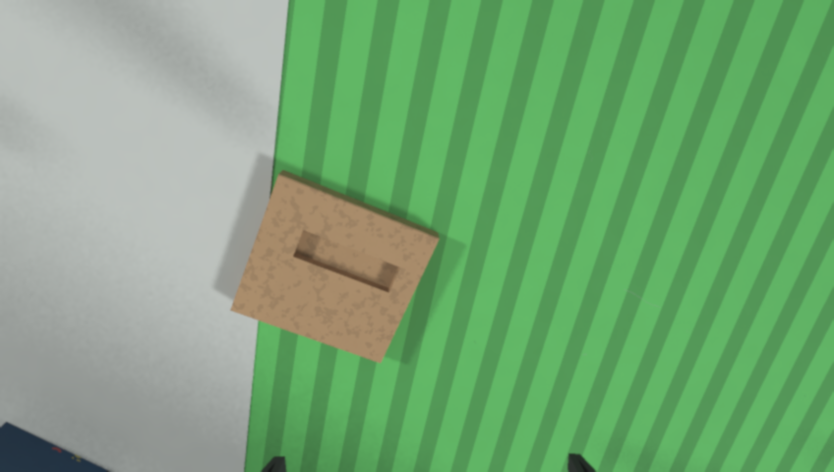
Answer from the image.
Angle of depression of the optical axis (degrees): 71
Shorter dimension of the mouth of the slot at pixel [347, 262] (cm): 1.3
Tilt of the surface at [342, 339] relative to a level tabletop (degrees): 0
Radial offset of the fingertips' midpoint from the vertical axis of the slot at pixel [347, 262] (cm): 4.2
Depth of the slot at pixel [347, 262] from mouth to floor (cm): 0.5
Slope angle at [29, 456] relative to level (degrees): 90
